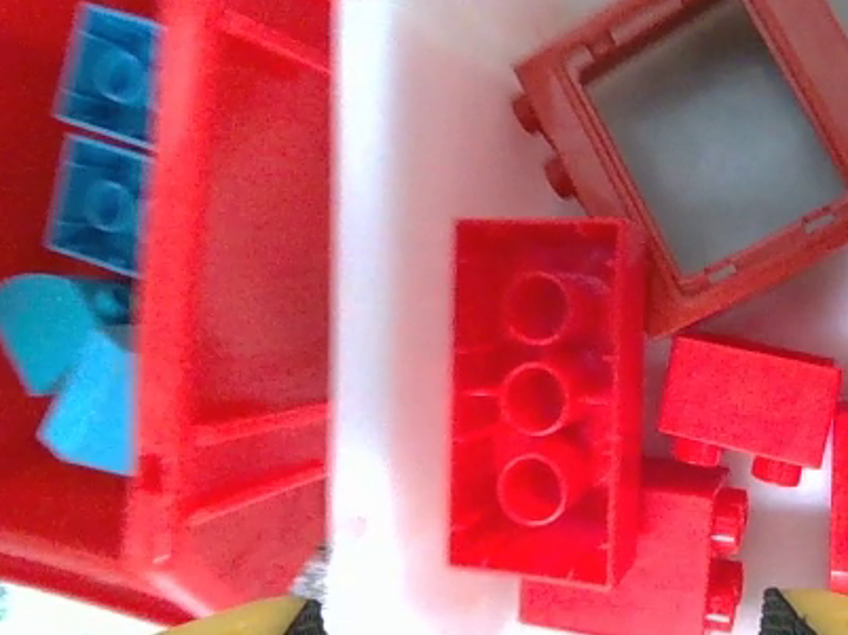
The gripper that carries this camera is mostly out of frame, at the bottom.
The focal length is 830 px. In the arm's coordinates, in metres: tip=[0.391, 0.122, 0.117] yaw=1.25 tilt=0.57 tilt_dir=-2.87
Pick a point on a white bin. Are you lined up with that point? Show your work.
White bin: pixel (364, 233)
Spot straight below the gripper: (661, 507)
Gap right in the image ≈ -0.038 m
Gap up in the image ≈ 0.050 m
Image right, in the arm's axes = (cos(yaw), sin(yaw)) = (cos(1.25), sin(1.25)) = (0.315, 0.949)
Image up, in the arm's axes = (-sin(yaw), cos(yaw)) = (-0.949, 0.315)
Move = gap right * image right + gap up * image up = -0.038 * (0.315, 0.949) + 0.050 * (-0.949, 0.315) = (-0.059, -0.020) m
Goal = tip + move = (0.391, 0.122) + (-0.059, -0.020) = (0.332, 0.102) m
Distance to move = sqrt((-0.059)^2 + (-0.020)^2) = 0.062 m
Lined up (within 0.02 m)? 0.062 >= 0.02, so no
